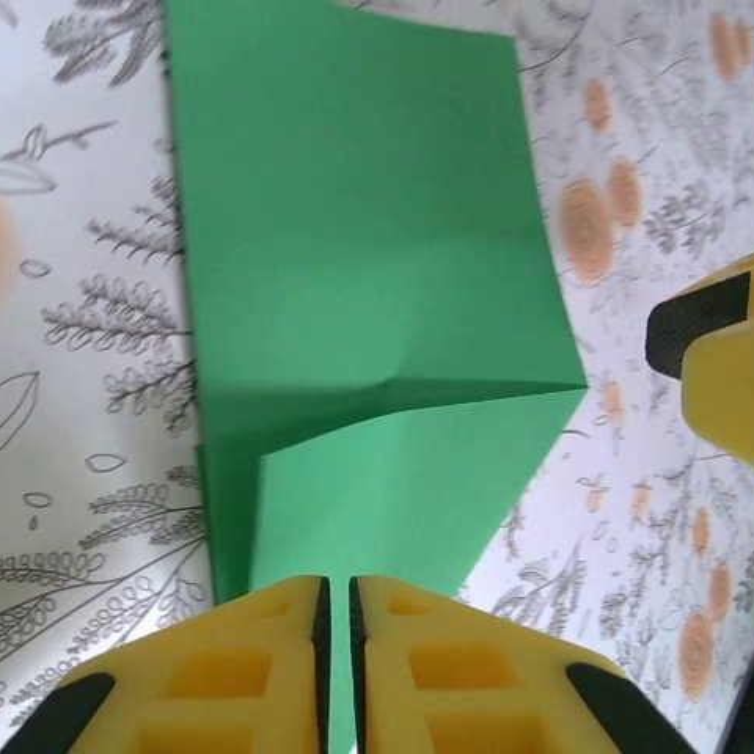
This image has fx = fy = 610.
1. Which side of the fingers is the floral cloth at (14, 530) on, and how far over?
5.5 centimetres to the left.
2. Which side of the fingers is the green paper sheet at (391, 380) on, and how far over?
1.4 centimetres to the right.
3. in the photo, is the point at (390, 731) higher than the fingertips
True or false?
False.
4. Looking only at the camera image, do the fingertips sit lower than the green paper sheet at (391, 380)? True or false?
True.
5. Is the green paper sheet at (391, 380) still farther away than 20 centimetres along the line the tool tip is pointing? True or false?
False.
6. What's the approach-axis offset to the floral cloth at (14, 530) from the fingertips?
1.2 centimetres.
